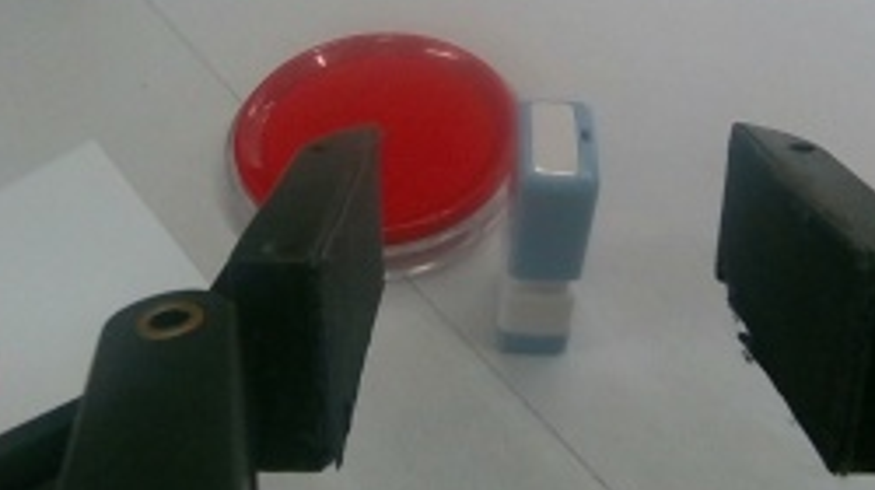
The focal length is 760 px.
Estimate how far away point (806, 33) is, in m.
0.253
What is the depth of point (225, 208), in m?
0.204
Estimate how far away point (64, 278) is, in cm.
18.8
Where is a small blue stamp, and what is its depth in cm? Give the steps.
Location: (551, 225)
Opposite edges: (509, 224), (589, 232)
Apparent size = sqrt((589 - 509)^2 + (232 - 224)^2) = 80 px
Physical size: about 1.5 cm
Depth = focal length * physical size / apparent size = 760 * 1.5 / 80 = 14.2 cm
